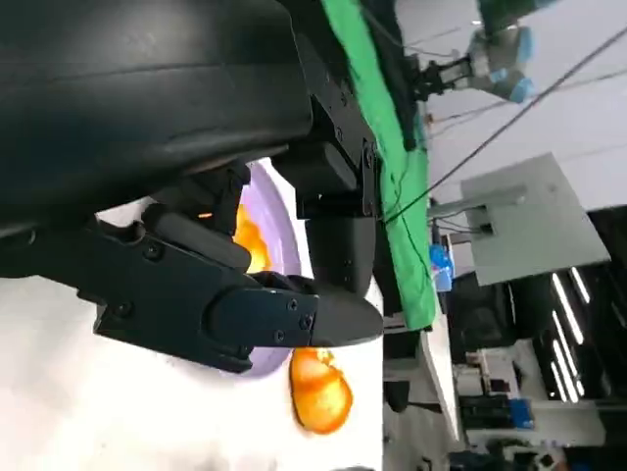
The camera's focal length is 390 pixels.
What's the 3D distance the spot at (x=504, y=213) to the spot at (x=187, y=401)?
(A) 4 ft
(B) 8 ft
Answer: (A)
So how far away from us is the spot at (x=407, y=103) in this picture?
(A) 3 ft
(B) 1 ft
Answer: (A)
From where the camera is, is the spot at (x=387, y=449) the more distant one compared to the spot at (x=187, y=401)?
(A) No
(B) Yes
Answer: (B)
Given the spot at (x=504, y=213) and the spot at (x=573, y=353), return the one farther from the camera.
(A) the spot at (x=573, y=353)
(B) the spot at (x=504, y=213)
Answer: (A)
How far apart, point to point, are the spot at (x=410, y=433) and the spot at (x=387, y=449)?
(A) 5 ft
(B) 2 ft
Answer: (B)
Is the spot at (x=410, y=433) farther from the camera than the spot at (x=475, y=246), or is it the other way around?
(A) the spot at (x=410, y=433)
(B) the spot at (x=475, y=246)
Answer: (A)
